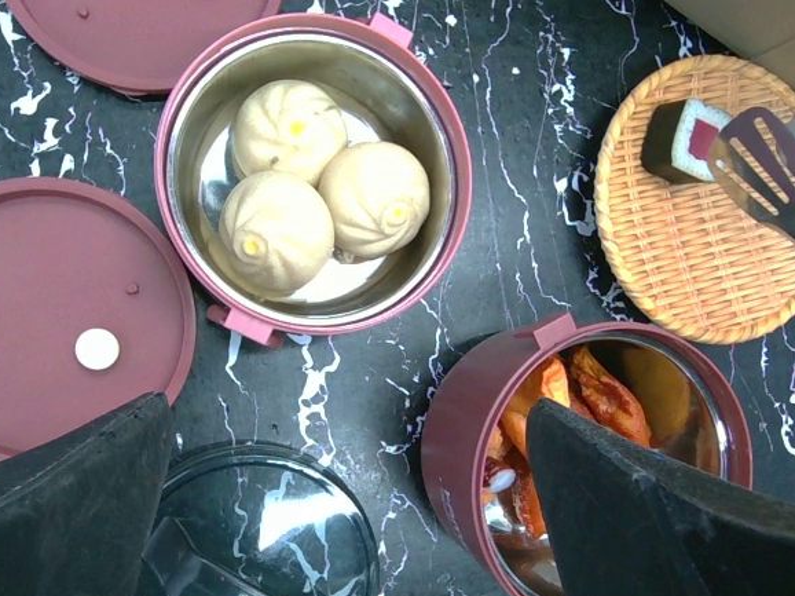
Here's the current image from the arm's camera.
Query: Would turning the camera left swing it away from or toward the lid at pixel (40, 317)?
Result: toward
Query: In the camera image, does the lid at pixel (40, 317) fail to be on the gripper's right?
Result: yes
